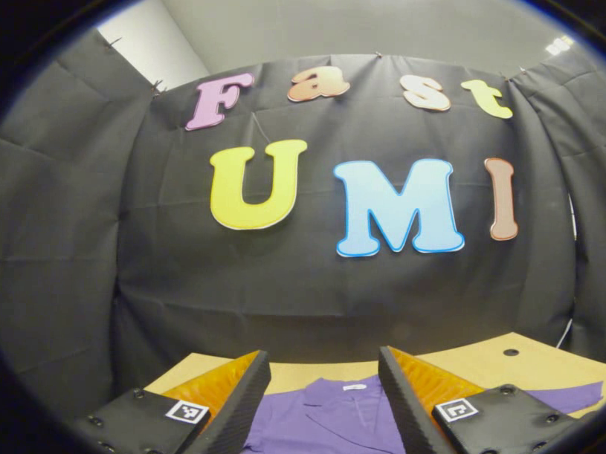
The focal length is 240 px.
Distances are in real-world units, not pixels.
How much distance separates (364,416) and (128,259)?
1069 millimetres

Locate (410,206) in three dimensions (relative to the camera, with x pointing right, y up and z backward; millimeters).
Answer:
(326, 74, -673)

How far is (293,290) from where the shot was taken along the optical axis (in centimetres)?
69.9

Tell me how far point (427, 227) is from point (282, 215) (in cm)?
45.8

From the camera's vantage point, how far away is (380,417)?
0.298 meters

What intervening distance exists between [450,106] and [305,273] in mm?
936

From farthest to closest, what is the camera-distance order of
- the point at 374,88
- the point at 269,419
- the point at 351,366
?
the point at 374,88 > the point at 351,366 > the point at 269,419

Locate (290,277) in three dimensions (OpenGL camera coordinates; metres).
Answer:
(-0.040, -0.174, -0.709)

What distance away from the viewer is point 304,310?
681mm

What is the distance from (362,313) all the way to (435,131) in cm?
76.9

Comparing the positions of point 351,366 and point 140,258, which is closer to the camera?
point 351,366

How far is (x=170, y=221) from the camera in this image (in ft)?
2.709

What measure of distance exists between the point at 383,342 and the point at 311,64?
4.591ft

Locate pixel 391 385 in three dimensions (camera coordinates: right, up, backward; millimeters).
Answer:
(46, -95, -93)

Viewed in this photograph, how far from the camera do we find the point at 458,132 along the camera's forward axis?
692mm

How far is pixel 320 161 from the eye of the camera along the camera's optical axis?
777 mm

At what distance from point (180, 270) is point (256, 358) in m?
0.787

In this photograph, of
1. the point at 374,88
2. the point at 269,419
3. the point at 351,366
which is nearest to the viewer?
the point at 269,419

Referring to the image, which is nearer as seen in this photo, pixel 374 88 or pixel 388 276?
pixel 388 276

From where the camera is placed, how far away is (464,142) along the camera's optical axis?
2.236ft

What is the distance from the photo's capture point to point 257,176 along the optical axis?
81.5 cm

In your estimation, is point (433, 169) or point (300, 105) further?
point (300, 105)

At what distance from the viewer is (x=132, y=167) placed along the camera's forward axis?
0.937 m
